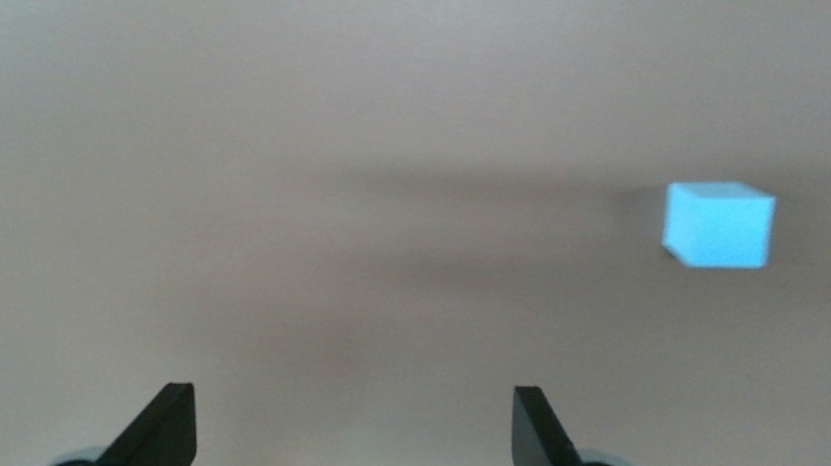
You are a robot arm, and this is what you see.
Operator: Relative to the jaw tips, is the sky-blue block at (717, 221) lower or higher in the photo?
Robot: Higher.
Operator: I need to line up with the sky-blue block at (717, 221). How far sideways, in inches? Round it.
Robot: Right by 11 inches.
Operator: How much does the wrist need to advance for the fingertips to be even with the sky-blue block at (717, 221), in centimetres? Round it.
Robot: 29 centimetres.
